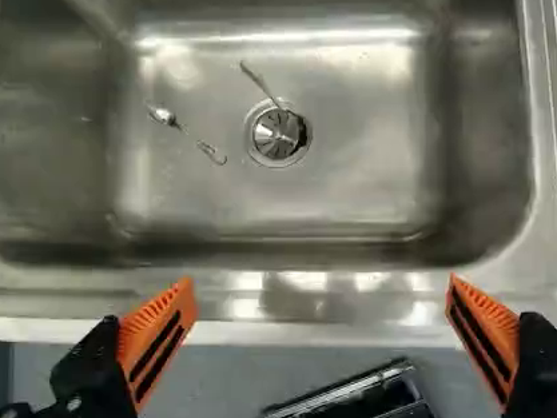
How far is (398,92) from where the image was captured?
0.49m

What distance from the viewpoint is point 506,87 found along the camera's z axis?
29.4cm

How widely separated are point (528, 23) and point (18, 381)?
5.882 ft

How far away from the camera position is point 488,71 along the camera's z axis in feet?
1.08

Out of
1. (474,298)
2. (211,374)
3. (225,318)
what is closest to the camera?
(474,298)

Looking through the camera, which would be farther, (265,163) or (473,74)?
(265,163)

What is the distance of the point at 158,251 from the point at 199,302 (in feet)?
0.72

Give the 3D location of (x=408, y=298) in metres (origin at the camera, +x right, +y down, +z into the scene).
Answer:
(0.112, 0.078, 0.263)

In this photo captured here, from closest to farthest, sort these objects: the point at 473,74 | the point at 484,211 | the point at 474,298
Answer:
the point at 474,298 < the point at 484,211 < the point at 473,74

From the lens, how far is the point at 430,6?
0.44m

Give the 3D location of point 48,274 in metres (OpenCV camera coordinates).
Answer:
(-0.214, 0.062, 0.325)

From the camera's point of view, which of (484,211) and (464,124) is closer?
(484,211)

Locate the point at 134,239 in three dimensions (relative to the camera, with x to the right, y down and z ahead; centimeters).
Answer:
(-22.1, 4.9, 52.5)

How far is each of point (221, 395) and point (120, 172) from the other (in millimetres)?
958

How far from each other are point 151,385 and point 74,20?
0.52m

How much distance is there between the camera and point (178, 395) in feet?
3.90

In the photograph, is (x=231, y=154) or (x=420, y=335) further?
(x=231, y=154)

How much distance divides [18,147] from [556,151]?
55.7 cm

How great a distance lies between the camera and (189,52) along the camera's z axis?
556 millimetres

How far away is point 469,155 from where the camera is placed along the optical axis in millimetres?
371

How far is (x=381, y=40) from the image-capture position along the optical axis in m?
0.50

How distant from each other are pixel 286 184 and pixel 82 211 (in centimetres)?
28.9

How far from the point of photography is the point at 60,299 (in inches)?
12.61
